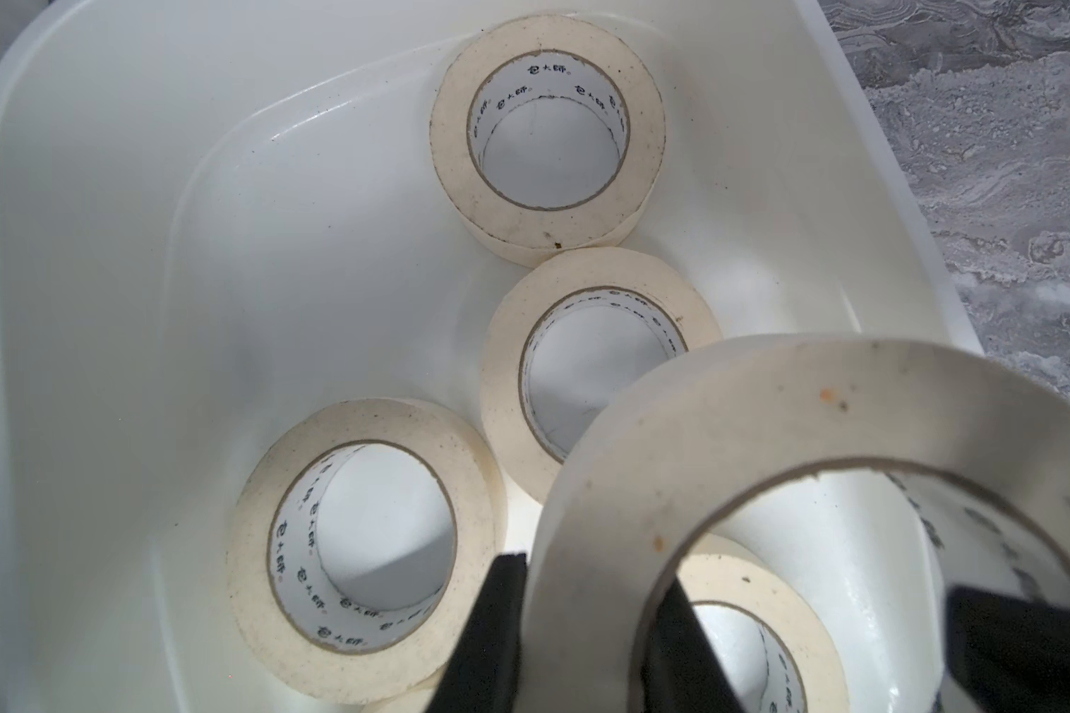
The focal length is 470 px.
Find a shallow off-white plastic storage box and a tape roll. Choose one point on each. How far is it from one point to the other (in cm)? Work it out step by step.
Shallow off-white plastic storage box: at (229, 262), depth ≈ 25.5 cm
Tape roll: at (544, 56), depth ≈ 24.5 cm
Offset across the image ≈ 19.7 cm
Depth offset = 25.5 − 24.5 = 1.0 cm
Distance = √(offset across the image² + depth offset²) = √(19.7² + 1.0²) = 19.7 cm
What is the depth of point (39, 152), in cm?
18.6
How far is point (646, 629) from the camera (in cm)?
6.5
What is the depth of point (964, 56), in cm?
28.2
